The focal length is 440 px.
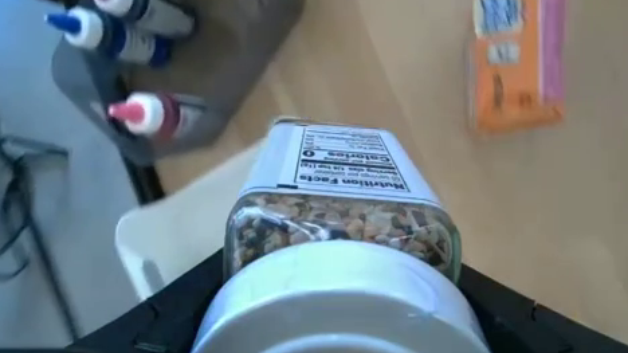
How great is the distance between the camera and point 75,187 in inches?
61.02

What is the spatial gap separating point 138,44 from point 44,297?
167.6cm

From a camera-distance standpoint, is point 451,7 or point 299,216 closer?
point 299,216

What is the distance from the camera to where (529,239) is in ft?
1.087

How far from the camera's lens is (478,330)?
2.46 inches

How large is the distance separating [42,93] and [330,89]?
1.608 metres

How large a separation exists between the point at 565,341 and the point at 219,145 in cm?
36.8

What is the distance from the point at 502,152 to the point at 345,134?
24.3cm

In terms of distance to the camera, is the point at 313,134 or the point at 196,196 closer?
the point at 313,134

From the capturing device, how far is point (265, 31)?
337mm

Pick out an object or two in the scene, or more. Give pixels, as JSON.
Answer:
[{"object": "white-capped clear spice jar", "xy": [341, 267]}]

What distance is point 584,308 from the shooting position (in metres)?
0.323

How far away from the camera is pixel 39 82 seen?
1.573m

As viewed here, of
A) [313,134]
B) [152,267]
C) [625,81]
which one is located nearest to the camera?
[313,134]

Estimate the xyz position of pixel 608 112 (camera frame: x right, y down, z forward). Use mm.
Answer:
(201, -44, 312)

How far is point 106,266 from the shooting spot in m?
1.528

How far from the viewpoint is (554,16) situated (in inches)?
8.31

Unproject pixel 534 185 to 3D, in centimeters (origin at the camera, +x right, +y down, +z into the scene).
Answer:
(16.1, 0.7, 32.8)
